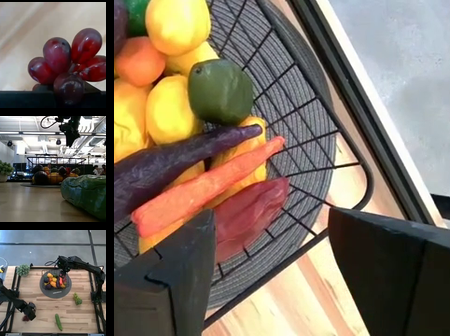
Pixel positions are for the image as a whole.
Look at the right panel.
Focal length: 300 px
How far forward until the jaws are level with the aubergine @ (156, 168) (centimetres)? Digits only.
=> 12.5
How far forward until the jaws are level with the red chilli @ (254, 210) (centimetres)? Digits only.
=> 13.5
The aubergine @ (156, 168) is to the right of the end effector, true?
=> no
